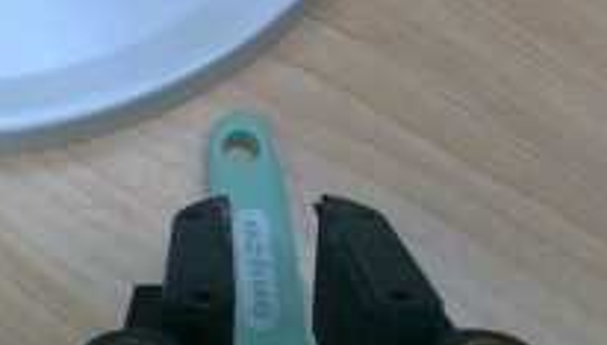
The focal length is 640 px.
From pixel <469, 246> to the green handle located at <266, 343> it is 2.0 inches.
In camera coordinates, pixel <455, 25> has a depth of 6.3 inches.
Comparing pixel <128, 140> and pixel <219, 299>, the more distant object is pixel <128, 140>.
